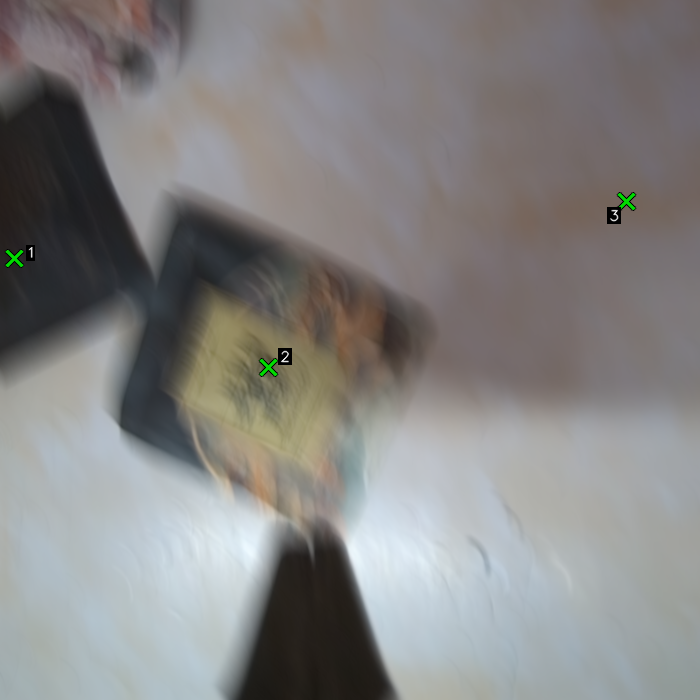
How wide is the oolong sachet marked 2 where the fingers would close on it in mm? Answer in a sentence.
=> A grasp on the oolong sachet marked 2 requires a jaw opening of about 91 mm.
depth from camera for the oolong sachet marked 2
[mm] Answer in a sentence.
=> From the look of it, the oolong sachet marked 2 is 146 mm from the camera.
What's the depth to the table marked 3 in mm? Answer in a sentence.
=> From where the picture was taken, the table marked 3 is about 122 mm away.
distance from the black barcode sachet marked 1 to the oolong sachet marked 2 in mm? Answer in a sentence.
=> Taking depth into account, the black barcode sachet marked 1 and the oolong sachet marked 2 are 104 mm apart.
